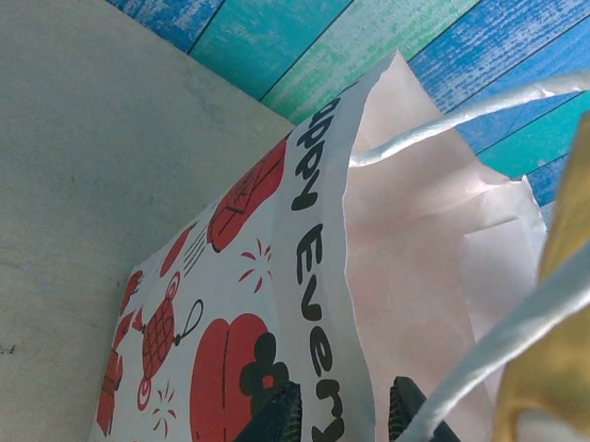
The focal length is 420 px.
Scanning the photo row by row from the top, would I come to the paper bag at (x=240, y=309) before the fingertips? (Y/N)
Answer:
Y
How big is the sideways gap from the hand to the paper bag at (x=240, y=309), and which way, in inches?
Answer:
1.6 left
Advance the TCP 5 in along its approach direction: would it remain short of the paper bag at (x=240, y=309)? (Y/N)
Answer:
N
